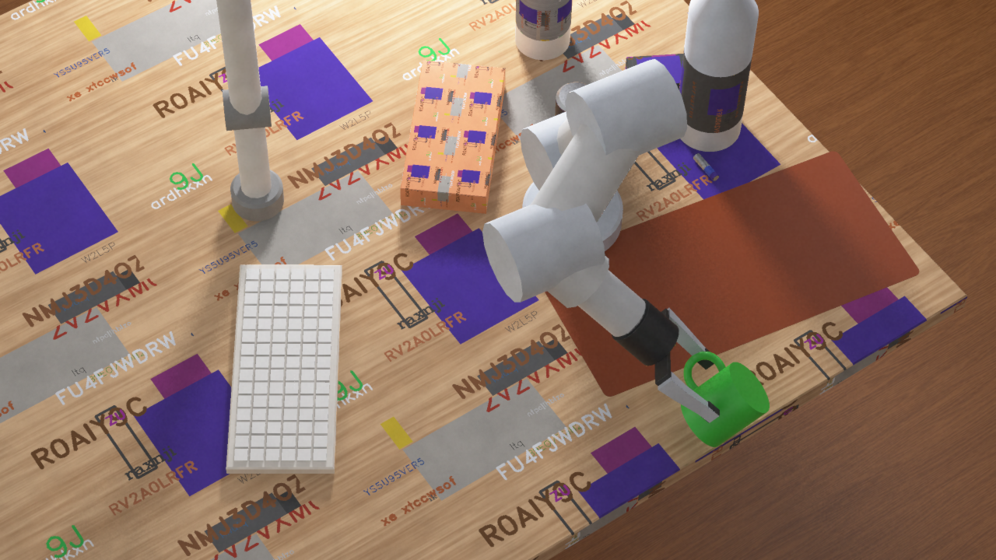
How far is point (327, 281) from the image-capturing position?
297.6cm

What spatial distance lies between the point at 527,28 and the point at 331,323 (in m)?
0.519

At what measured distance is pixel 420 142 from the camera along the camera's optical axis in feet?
10.103

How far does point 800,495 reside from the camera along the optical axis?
12.389ft

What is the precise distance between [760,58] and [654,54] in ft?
3.662

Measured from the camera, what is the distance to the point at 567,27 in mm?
3184

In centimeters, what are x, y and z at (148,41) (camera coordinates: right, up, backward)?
(-48.0, 32.8, -322.1)

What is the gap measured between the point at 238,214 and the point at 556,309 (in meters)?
0.436

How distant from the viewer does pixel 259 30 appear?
3235 millimetres

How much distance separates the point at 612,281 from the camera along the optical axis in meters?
2.716

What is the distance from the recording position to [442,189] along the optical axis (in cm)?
303.6

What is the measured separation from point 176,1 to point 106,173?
1.014 ft

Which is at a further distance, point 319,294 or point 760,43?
point 760,43

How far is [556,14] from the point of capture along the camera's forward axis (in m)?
3.139

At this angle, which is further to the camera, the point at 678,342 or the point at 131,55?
the point at 131,55

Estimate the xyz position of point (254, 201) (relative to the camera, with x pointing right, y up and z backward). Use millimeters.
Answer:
(-314, 101, -3024)

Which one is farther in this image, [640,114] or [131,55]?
[131,55]
